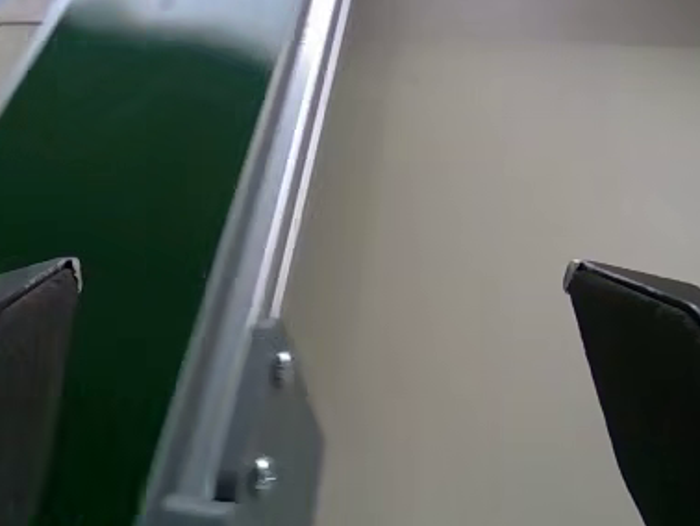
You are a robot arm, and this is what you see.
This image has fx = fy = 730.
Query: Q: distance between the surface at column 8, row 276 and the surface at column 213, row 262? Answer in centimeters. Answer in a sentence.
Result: Between the surface at column 8, row 276 and the surface at column 213, row 262, the distance is 5.3 centimetres.
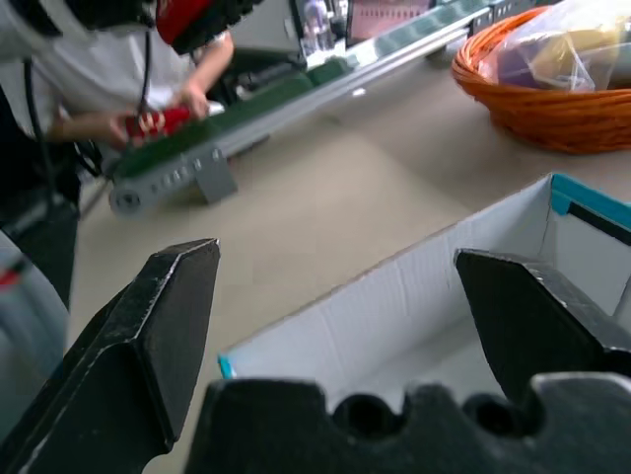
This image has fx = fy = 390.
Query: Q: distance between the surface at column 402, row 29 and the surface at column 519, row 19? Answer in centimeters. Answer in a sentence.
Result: Between the surface at column 402, row 29 and the surface at column 519, row 19, the distance is 16.2 centimetres.
